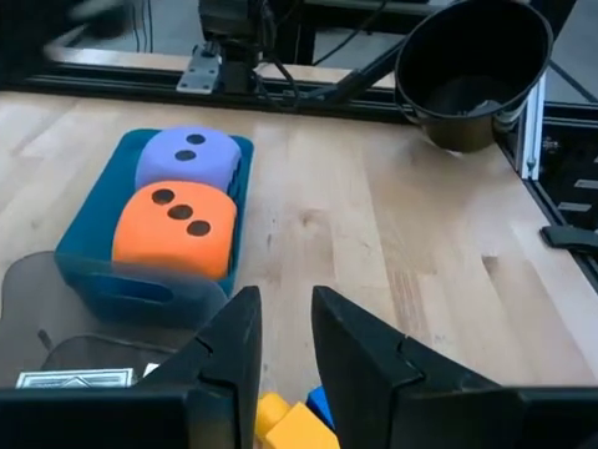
To grab the orange die @ (175, 228), should the gripper move toward the left or right side of the image?
=> left
Pulling the orange die @ (175, 228) to centre it in the picture: is the leading edge its right or left side?
=> right
On which side should I place a label so it sits over the purple die @ (191, 154), left or right?
=> left
